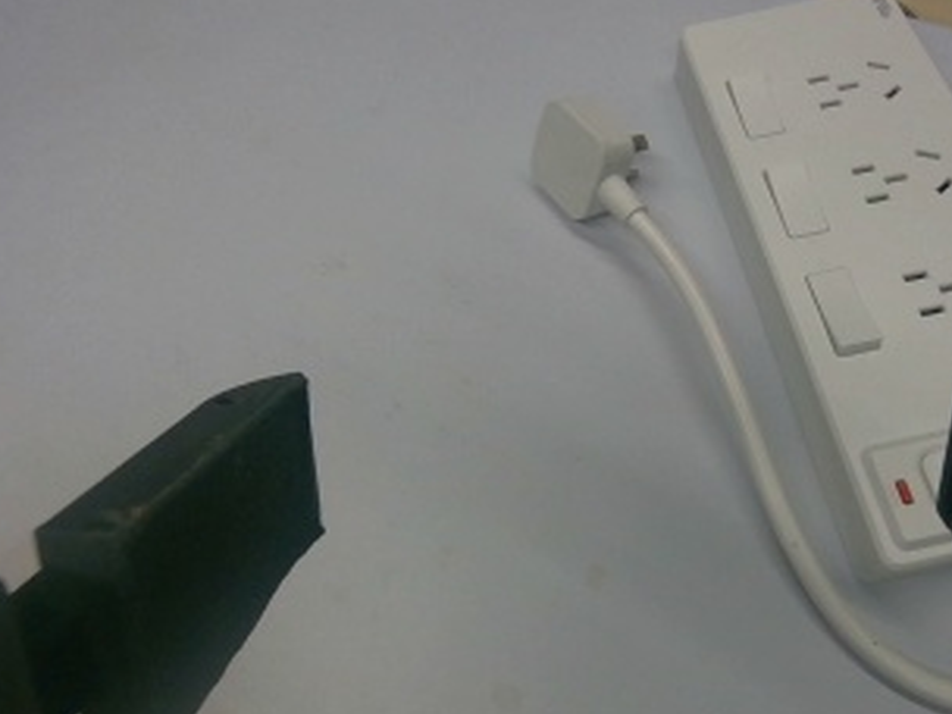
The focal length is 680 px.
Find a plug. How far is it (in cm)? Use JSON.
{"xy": [584, 151], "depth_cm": 24.0}
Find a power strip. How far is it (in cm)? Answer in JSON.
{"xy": [912, 292], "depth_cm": 21.2}
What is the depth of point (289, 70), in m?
0.316
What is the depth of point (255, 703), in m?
0.201
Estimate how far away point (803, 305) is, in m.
0.214
